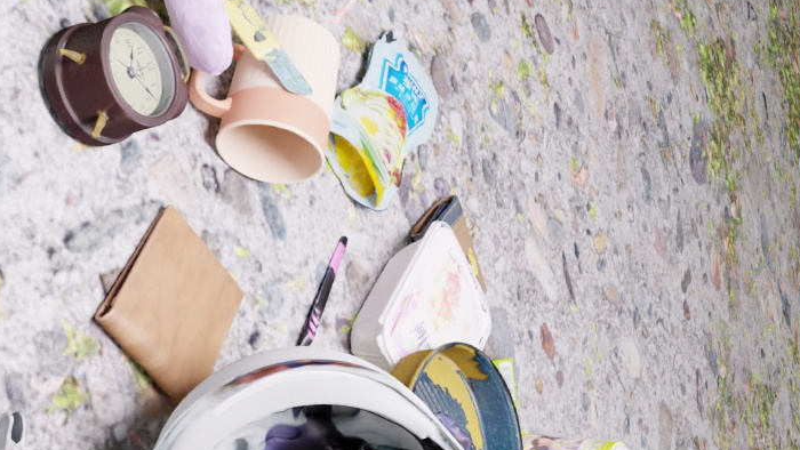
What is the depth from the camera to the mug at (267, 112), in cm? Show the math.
Opposite edges: (274, 14), (274, 183)
Actual size across the line of sight ≈ 13.1 cm
Size in the image = 183 - 14 = 169 px
Focal length ≈ 1050 px
Distance from the camera = focal length × actual size / size in the image = 1050 × 13.1 / 169 = 81.4 cm
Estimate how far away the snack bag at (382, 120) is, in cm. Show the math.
Opposite edges: (419, 61), (342, 187)
Actual size across the line of sight ≈ 13.9 cm
Size in the image = √((419 - 342)² + (187 - 61)²) = 148 px
Distance from the camera = focal length × actual size / size in the image = 1050 × 13.9 / 148 = 98.6 cm
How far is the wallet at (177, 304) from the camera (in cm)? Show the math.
Opposite edges: (118, 272), (213, 372)
Actual size across the line of sight ≈ 9.8 cm
Size in the image = √((213 - 118)² + (372 - 272)²) = 138 px
Distance from the camera = focal length × actual size / size in the image = 1050 × 9.8 / 138 = 74.6 cm
